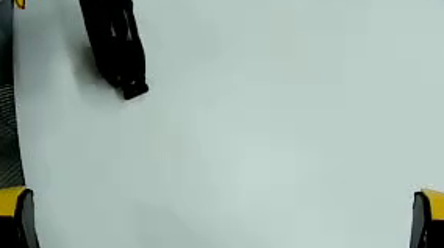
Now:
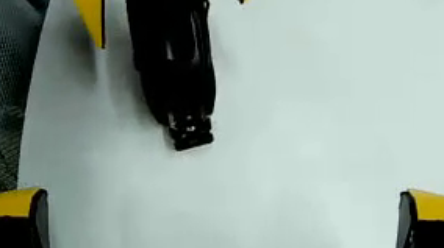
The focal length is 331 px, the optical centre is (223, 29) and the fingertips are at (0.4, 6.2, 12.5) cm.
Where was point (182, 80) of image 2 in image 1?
[121, 51]
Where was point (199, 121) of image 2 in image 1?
[137, 78]
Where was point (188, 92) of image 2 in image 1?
[127, 57]
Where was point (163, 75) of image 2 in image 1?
[110, 47]
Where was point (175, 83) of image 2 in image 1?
[117, 54]
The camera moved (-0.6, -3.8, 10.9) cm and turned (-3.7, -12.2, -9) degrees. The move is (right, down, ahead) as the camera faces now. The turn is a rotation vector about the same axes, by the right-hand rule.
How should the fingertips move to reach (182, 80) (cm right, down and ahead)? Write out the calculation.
Same point in image 1: (121, 51)
Lens distortion: small
Without the rotation = (121, 51) rotated by (3.7, 12.2, 9) degrees = (194, 19)
Disparity in y = 19 - 80 = -61 px
Pixels from centre = 19 - 29 = -10 px
Depth = (focal length * move down - pixels from centre * move ahead) / disparity = (331 * (-3.8) - (-10) * 10.9) / (-61) = (-1257.8 - (-109)) / (-61) = -1148.8 / (-61) = 18.8 cm
Right of the camera = (x - centre x) * depth / focal length = (182 - 223) * 18.8 / 331 = -2.3 cm
Down from the camera = (y - centre y) * depth / focal length = (80 - 29) * 18.8 / 331 = 2.9 cm
Offset = (right, down, depth) - fingertips = (-2.3, 2.9, 18.8) - (0.4, 6.2, 12.5) = (-2.7, -3.3, 6.3) cm
Is that point where the fingertips would close? no
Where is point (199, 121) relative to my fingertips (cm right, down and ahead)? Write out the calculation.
Same point in image 1: (137, 78)
Lens distortion: small
Without the rotation = (137, 78) rotated by (3.7, 12.2, 9) degrees = (205, 47)
Disparity in y = 47 - 121 = -74 px
Pixels from centre = 47 - 29 = 18 px
Depth = (focal length * move down - pixels from centre * move ahead) / disparity = (331 * (-3.8) - 18 * 10.9) / (-74) = (-1257.8 - 196.2) / (-74) = -1454 / (-74) = 19.6 cm
Right of the camera = (x - centre x) * depth / focal length = (199 - 223) * 19.6 / 331 = -1.4 cm
Down from the camera = (y - centre y) * depth / focal length = (121 - 29) * 19.6 / 331 = 5.4 cm
Offset = (right, down, depth) - fingertips = (-1.4, 5.4, 19.6) - (0.4, 6.2, 12.5) = (-1.8, -0.8, 7.1) cm
Is that point where the fingertips would close? no
